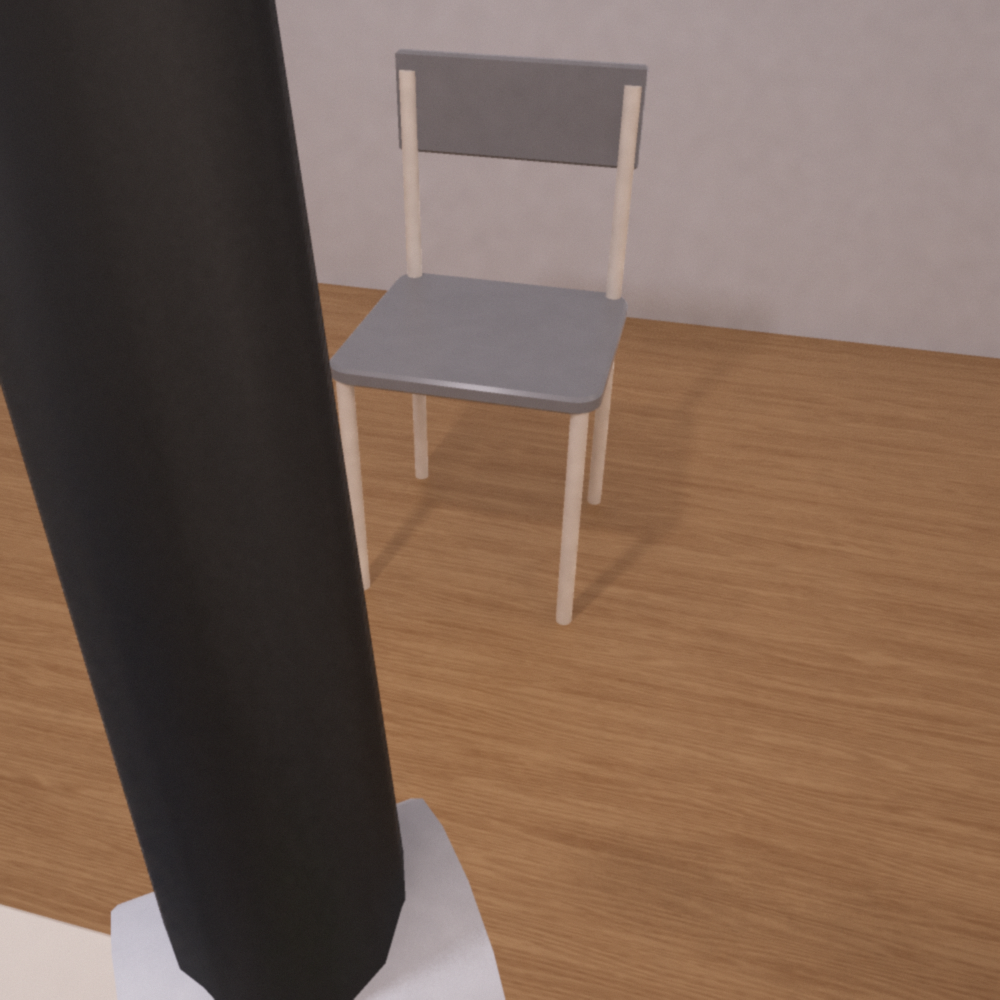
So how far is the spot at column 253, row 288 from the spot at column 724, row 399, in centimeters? 224
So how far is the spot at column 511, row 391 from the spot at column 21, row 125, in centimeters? 125
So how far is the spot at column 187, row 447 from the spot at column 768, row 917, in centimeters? 123
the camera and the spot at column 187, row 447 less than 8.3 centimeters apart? No.
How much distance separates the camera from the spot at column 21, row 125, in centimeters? 17
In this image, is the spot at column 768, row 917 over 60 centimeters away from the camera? Yes.
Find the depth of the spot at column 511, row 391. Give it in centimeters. 141
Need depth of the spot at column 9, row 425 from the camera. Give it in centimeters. 218
